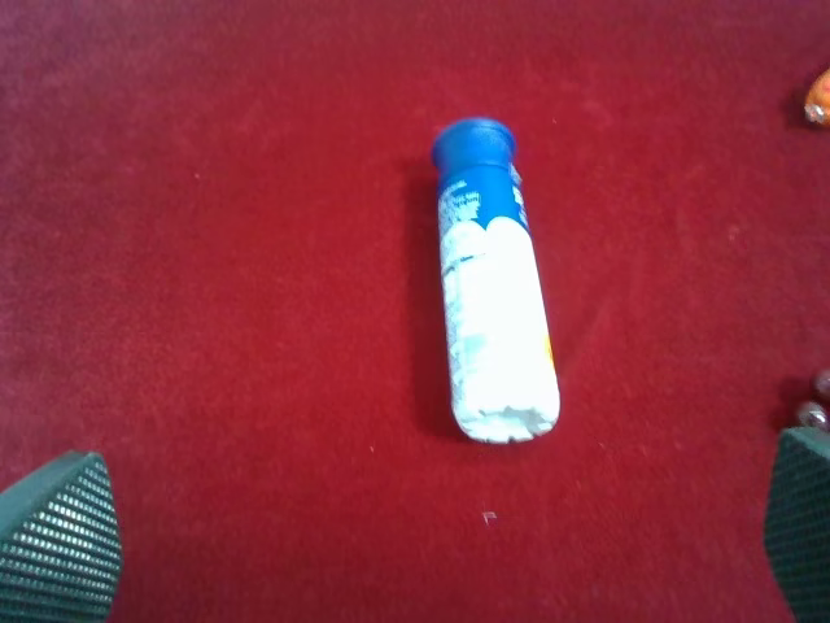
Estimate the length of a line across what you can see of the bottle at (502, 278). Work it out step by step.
Real size ≈ 4.8 cm
Endpoints: (443, 285), (537, 275)
Size in pixels = √((537 - 443)² + (285 - 275)²) = 95 px
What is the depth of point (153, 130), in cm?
50.3
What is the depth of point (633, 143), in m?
0.491
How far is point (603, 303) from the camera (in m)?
0.433
